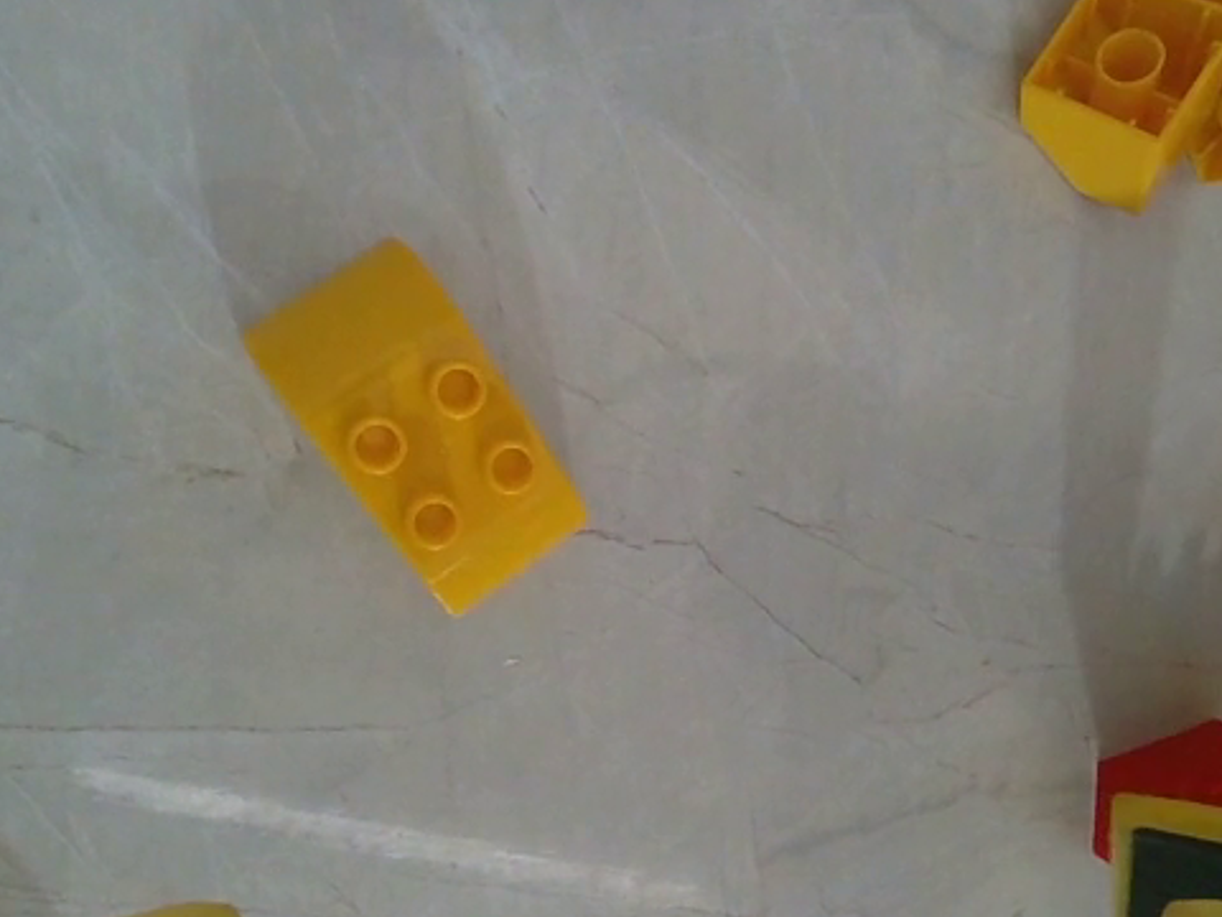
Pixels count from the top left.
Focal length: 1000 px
The small yellow lego at (378, 362) measures 1.2 inches across.
In real life, the small yellow lego at (378, 362) is about 2.4 inches long.
The small yellow lego at (378, 362) has a depth from the camera of 6.4 inches.
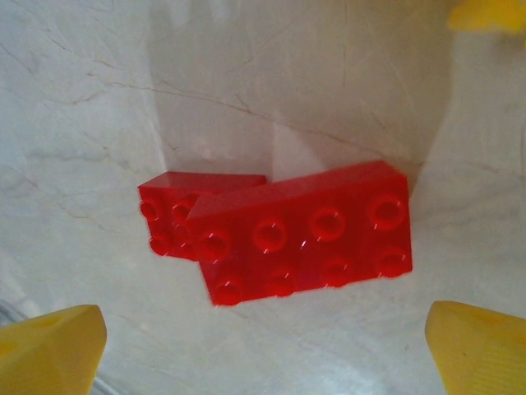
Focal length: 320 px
The red lego at (333, 228) measures 1.3 inches across.
In real life, the red lego at (333, 228) is about 2.4 inches long.
The red lego at (333, 228) has a depth from the camera of 3.5 inches.
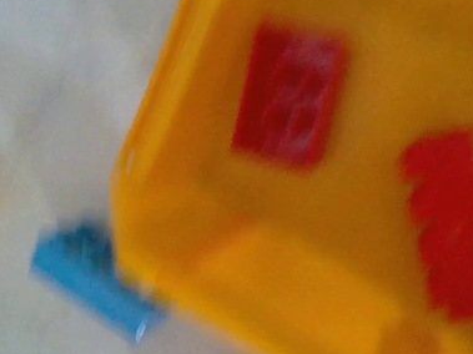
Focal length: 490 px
The red lego at (296, 71) has a depth from the camera of 7.0 inches.
